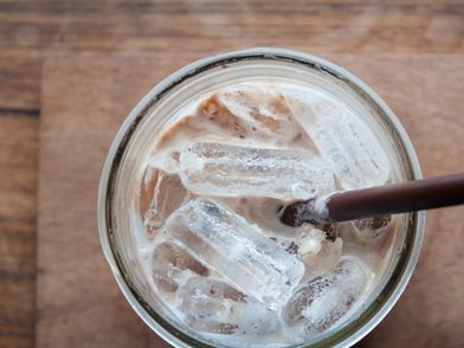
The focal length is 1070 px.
Measured from the camera, the iced coffee is 27.1 centimetres away.
The longest side of the ice cube @ 253,172 is approximately 3.8 centimetres.
A gripper closing on the iced coffee needs an opening of about 6.6 centimetres.
